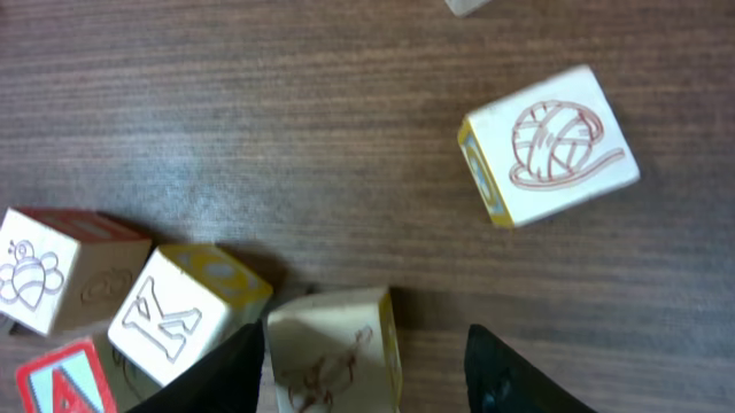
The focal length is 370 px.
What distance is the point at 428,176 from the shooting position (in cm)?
12.4

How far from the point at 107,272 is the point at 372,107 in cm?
10.5

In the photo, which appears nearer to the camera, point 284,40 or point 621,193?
point 621,193

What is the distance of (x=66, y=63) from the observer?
15.0cm

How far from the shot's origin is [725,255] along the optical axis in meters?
0.11

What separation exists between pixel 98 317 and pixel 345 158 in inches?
3.95

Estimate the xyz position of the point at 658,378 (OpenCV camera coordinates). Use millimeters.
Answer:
(88, 52, 110)

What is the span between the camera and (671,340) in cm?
11.0

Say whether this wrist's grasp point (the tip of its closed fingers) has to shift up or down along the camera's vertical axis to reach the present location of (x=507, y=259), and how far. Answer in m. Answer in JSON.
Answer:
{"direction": "up", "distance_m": 0.017}

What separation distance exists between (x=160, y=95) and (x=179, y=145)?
0.02m

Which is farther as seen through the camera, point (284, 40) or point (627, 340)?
point (284, 40)

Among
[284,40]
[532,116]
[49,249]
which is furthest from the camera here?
[284,40]

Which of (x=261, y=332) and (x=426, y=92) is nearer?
(x=261, y=332)

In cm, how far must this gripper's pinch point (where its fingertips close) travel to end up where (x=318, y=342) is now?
1.2

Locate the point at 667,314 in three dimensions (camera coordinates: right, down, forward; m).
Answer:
(0.091, 0.033, 0.111)

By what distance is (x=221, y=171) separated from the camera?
0.448 ft

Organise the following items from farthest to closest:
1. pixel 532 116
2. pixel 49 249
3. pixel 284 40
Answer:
pixel 284 40 > pixel 49 249 > pixel 532 116

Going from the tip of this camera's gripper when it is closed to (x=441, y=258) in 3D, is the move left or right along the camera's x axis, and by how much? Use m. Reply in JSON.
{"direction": "right", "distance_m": 0.026}

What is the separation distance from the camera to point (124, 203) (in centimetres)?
14.3

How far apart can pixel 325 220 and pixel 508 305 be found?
0.07m

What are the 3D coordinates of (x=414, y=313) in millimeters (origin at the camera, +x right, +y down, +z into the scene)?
(17, 36, 123)

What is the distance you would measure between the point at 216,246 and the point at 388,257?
0.206 feet

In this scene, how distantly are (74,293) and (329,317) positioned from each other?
83 mm

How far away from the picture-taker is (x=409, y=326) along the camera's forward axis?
0.12m

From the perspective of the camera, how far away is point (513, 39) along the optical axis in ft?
0.40

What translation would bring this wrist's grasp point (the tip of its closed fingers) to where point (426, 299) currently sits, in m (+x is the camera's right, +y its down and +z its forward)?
(0.021, -0.004, 0.028)

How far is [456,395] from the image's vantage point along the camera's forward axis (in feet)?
0.39
